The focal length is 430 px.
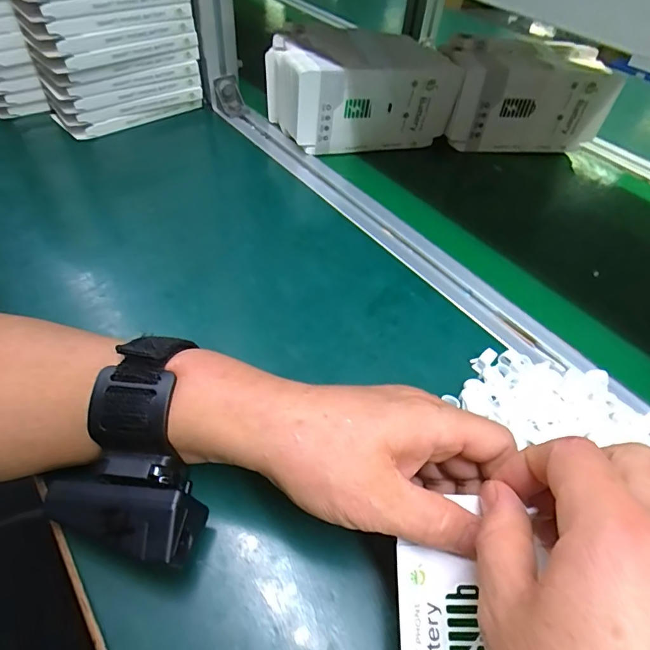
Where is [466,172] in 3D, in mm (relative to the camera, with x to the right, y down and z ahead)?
(172, -186, 527)

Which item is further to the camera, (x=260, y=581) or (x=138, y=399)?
(x=260, y=581)

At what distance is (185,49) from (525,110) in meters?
0.385

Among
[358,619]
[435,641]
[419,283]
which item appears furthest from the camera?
[419,283]

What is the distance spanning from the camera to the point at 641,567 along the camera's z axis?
120mm

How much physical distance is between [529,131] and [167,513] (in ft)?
1.727

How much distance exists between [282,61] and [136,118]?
0.175m

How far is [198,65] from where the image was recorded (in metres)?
0.508

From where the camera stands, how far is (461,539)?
0.601 ft

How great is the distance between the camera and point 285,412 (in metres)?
0.185

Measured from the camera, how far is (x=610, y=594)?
0.119 metres

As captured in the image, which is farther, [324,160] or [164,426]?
[324,160]

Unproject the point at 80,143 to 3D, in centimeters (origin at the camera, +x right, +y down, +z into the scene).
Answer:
(-27.2, -20.2, 48.2)

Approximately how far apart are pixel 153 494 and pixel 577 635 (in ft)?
0.539

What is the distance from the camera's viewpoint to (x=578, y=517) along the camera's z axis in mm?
137

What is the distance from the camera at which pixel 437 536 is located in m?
0.175

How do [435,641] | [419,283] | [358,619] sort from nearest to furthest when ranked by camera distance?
[435,641]
[358,619]
[419,283]

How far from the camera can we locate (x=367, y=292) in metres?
0.344

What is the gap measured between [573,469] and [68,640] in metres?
0.535

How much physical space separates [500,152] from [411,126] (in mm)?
118

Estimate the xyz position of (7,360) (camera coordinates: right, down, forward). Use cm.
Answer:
(-15.3, 1.7, 20.9)

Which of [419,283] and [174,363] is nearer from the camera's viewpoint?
[174,363]

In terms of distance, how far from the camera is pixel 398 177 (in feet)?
1.719
